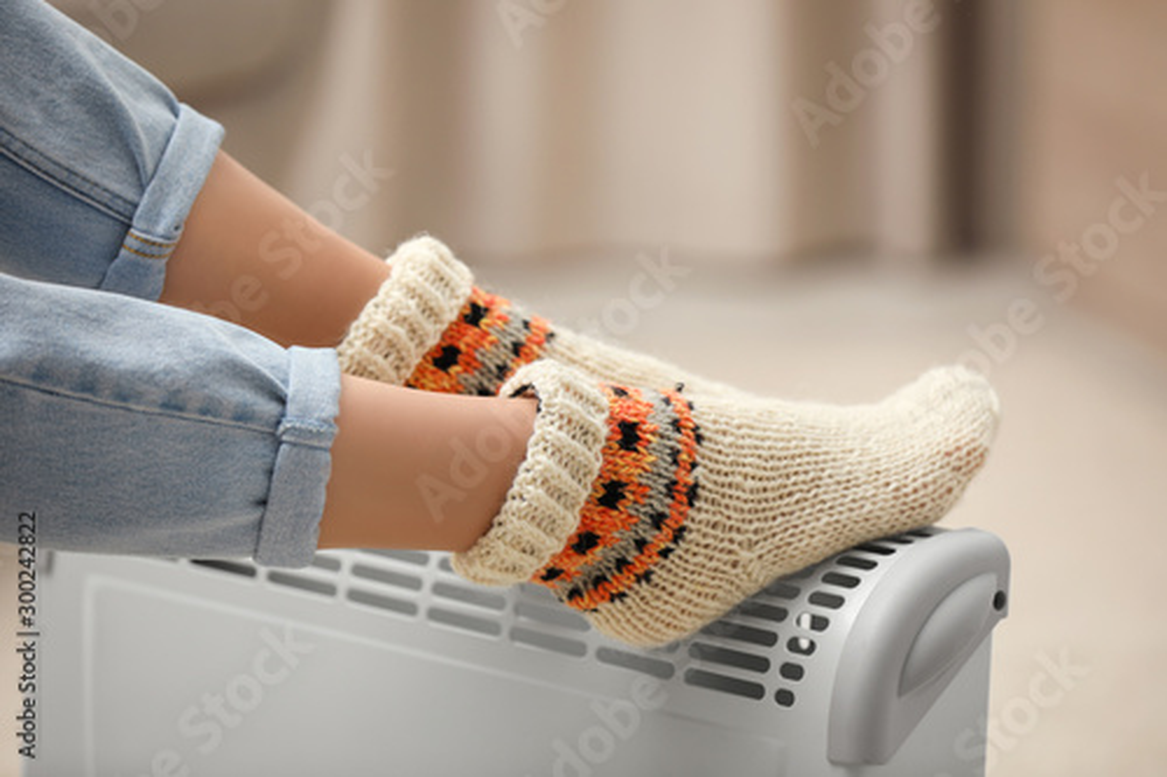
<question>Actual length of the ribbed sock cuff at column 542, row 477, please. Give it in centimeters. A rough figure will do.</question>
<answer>11</answer>
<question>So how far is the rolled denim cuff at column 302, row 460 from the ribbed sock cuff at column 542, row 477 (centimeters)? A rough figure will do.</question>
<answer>13</answer>
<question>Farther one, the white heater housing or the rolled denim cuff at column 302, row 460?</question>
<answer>white heater housing</answer>
